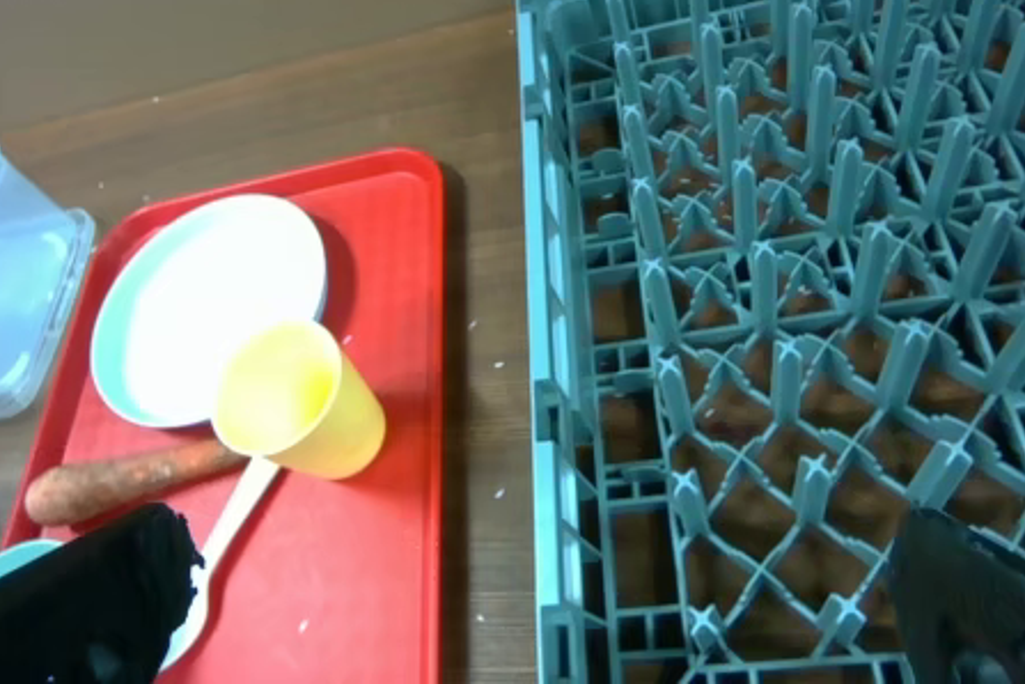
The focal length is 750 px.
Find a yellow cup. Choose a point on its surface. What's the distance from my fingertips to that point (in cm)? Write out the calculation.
Where the fingertips would meet: at (534, 543), depth ≈ 9.5 cm
Yellow cup: at (280, 400), depth ≈ 42.0 cm
Ahead = object depth - fingertip depth = 42.0 - 9.5 = 32.5 cm
Right of the fingertips ≈ -14.4 cm
Down from the fingertips ≈ 3.9 cm
Distance = sqrt(ahead^2 + right^2 + down^2) = sqrt(32.5^2 + (-14.4)^2 + 3.9^2) = 35.8 cm
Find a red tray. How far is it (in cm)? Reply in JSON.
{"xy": [326, 579], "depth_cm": 41.7}
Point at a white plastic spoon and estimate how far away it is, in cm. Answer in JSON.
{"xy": [230, 526], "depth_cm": 43.9}
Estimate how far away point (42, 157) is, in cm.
71.1
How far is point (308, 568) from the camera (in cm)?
42.3
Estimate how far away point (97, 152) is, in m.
0.691
